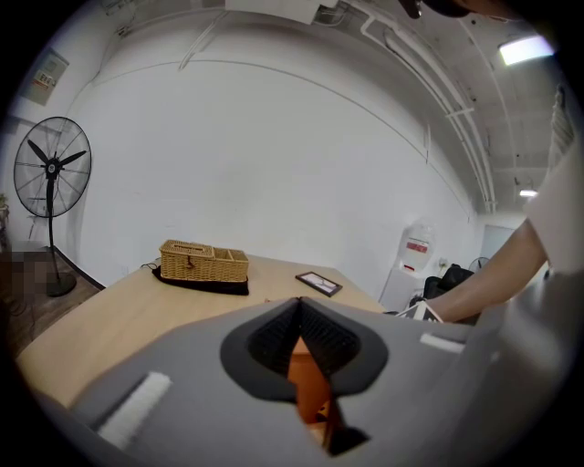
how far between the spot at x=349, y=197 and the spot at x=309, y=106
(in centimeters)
Somewhere around 72.1 centimeters.
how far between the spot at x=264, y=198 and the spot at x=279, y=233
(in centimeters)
Somewhere around 23.9 centimeters.
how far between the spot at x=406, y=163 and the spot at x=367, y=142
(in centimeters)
Somewhere around 51.0 centimeters.
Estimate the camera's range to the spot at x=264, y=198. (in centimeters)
Its depth is about 80.4 centimeters.
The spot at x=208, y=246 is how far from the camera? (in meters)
Maybe 0.489 meters.
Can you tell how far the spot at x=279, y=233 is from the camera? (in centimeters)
Close to 85.5 centimeters.
